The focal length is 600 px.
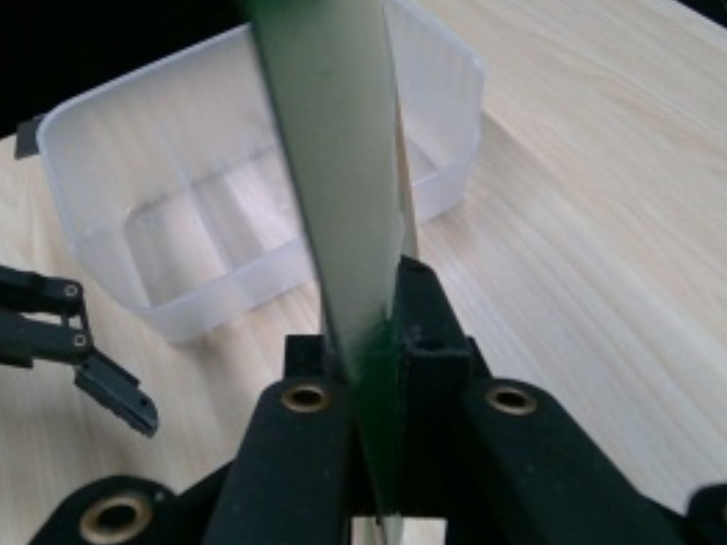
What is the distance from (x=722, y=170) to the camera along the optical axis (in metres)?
0.390

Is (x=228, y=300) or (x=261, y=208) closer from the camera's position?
(x=228, y=300)

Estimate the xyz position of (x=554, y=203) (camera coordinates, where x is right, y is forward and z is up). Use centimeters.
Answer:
(11.8, 38.6, 4.4)

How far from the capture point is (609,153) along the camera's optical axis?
0.406m

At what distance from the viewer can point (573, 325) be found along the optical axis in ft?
1.105

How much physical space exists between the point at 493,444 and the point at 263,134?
390 mm

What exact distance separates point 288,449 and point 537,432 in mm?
26

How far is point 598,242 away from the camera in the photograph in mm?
366

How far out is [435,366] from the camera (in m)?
0.075

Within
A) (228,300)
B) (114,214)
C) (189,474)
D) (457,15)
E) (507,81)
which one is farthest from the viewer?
(457,15)

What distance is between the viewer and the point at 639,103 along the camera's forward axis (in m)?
0.431

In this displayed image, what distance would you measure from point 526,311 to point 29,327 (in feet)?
0.823

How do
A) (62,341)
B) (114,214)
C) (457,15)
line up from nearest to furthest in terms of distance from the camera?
1. (62,341)
2. (114,214)
3. (457,15)

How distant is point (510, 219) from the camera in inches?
15.04

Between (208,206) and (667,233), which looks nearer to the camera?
(667,233)

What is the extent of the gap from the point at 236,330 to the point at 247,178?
4.83 inches

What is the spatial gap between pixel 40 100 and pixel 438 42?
863 millimetres

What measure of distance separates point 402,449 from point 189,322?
268 mm

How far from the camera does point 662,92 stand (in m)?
0.435

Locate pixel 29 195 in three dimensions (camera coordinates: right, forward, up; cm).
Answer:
(-25.4, 43.3, 5.9)

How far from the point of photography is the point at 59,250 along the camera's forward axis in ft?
1.307

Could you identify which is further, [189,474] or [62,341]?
[189,474]

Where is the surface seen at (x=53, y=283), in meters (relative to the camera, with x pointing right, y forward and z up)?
(-0.128, 0.238, -0.005)
